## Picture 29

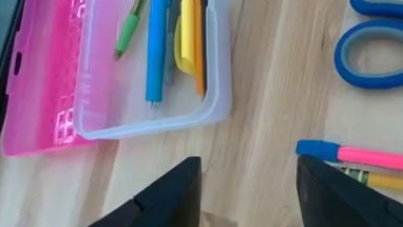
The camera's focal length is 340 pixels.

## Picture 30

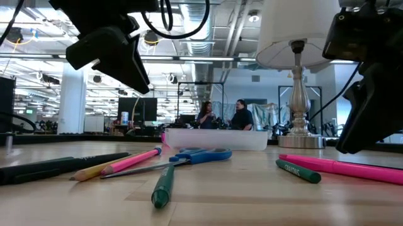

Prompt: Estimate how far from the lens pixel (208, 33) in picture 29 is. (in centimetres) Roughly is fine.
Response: 23 centimetres

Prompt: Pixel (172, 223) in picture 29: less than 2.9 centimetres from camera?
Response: Nope

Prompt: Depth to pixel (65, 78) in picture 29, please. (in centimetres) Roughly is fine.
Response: 37 centimetres

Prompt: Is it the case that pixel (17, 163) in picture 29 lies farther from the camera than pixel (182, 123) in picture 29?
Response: Yep

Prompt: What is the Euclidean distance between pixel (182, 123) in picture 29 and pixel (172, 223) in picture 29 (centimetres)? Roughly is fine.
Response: 15 centimetres

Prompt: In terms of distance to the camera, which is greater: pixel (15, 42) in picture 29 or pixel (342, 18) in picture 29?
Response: Pixel (15, 42) in picture 29

